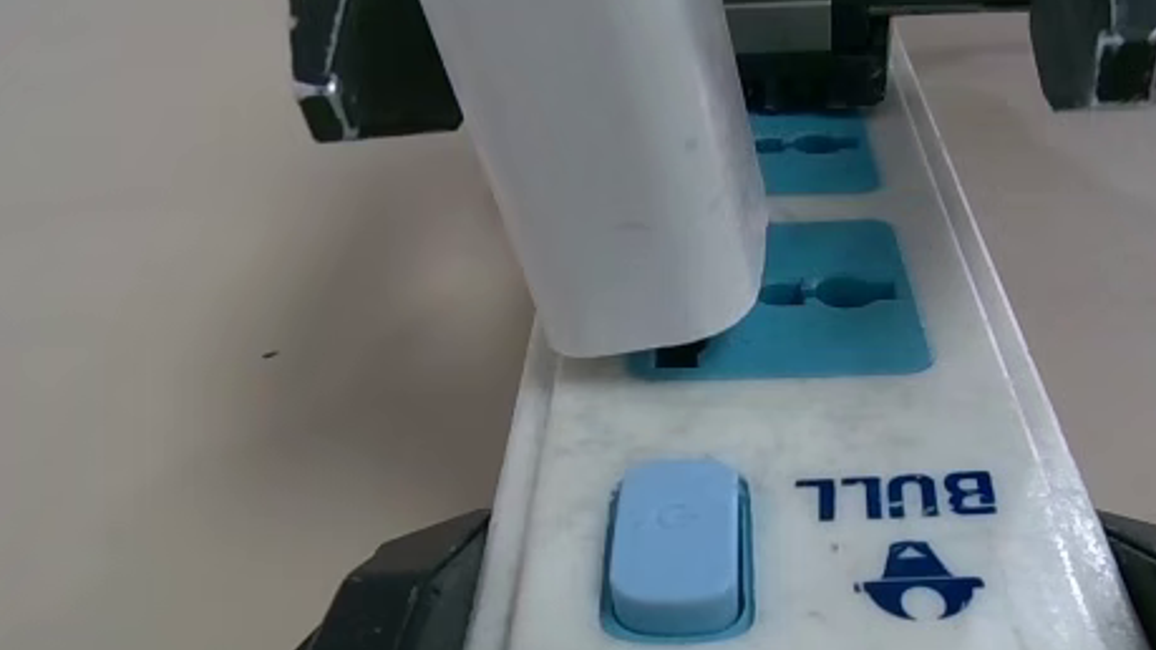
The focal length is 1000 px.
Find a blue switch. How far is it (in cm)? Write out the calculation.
Location: (676, 545)
Opposite edges: (605, 549), (746, 549)
Span in pixels = 746 - 605 = 141 px
Physical span: about 1.2 cm
Depth = focal length * physical span / span in pixels = 1000 * 1.2 / 141 = 8.5 cm
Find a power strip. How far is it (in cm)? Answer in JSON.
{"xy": [824, 621], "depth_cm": 8.3}
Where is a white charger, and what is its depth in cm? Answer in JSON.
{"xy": [595, 107], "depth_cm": 8.2}
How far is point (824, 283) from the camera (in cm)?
11.8
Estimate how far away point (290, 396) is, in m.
0.156
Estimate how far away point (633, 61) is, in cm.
8.0
